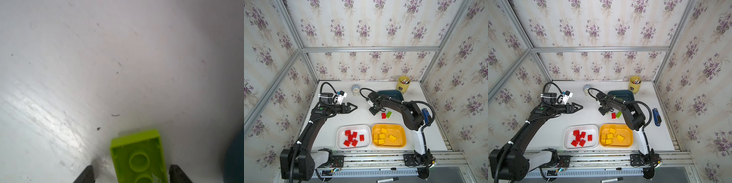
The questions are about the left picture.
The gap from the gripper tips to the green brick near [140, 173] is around 1.0 cm.
